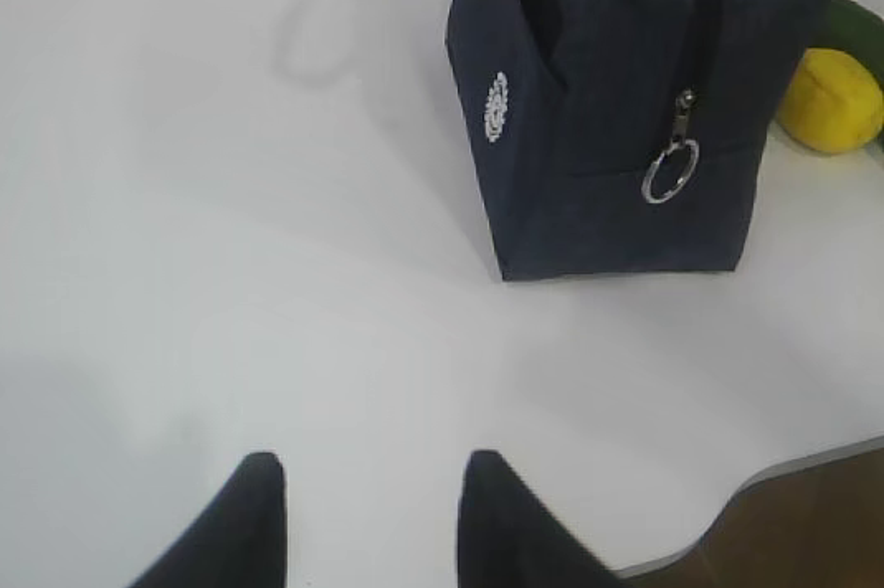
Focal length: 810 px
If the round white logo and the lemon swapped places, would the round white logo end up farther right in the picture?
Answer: yes
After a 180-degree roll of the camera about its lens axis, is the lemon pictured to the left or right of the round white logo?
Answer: left
